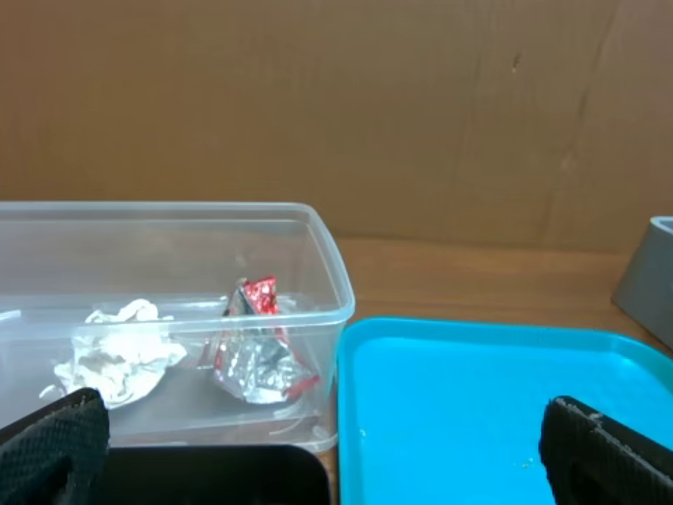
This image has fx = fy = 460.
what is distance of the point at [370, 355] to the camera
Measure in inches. 16.0
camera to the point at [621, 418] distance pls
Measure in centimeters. 36.2
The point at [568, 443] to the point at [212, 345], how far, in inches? 8.6
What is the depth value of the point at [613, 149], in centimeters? 59.9
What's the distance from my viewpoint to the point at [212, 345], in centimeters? 26.9
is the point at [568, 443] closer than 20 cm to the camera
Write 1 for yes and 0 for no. 1
